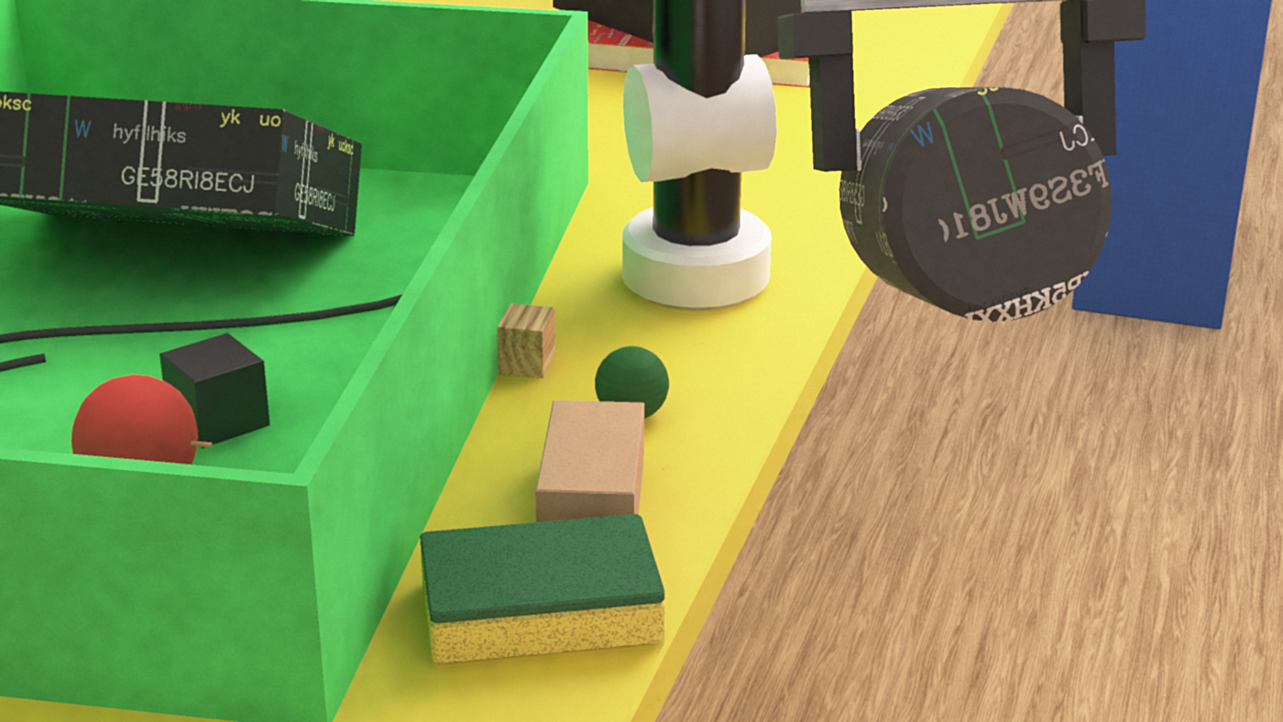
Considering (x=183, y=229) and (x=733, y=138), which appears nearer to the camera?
(x=733, y=138)

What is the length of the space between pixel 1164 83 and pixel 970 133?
2.329m

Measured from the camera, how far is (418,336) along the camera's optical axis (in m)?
0.948

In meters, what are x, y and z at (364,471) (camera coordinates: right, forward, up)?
(-0.119, 0.873, -0.048)

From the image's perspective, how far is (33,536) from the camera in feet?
2.712

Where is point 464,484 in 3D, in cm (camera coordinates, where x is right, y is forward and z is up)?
(-9.0, 102.6, -6.2)

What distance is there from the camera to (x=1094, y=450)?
279.5 centimetres

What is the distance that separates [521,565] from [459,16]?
0.526 meters

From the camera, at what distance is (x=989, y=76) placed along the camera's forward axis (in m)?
4.129

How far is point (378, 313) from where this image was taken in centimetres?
119.0

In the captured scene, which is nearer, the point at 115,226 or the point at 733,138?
the point at 733,138

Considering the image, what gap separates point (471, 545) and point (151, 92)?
1.944 ft

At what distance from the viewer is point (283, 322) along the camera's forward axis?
1176 millimetres

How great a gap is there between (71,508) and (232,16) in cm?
60.8

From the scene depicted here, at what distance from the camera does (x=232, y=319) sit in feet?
3.842

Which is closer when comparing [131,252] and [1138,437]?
[131,252]

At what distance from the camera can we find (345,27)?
4.399 feet
